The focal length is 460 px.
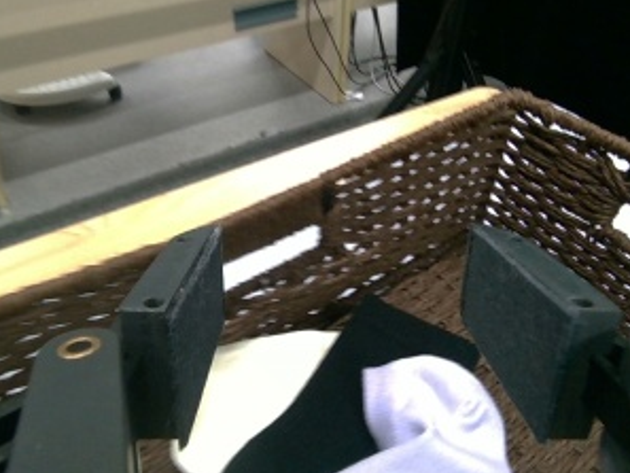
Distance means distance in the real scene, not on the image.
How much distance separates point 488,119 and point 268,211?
0.15m

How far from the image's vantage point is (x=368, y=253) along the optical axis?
0.29m

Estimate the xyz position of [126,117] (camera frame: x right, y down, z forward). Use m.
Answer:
(-0.688, -0.432, 1.631)

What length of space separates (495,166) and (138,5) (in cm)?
117.0

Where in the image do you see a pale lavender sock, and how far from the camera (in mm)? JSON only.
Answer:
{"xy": [433, 429], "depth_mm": 201}

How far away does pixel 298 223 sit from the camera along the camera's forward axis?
9.49 inches

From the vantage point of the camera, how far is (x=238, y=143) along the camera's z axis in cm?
152.3

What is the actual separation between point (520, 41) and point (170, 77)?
4.269 feet

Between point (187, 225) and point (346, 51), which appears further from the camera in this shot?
point (346, 51)

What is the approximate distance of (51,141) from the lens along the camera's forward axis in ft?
5.01

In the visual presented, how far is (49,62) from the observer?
1136mm

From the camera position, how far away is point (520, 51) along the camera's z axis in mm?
1226

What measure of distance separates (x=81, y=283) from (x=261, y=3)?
1.35 m

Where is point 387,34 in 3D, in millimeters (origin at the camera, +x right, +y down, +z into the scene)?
(268, -755, 1723)

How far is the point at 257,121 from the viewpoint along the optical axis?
1.62 m

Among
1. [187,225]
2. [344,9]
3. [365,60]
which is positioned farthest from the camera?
[365,60]

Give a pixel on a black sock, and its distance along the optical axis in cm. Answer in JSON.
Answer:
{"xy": [344, 404], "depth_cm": 23.6}

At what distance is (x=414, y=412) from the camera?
8.21 inches

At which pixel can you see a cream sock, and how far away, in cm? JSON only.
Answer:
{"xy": [264, 387], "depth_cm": 25.0}
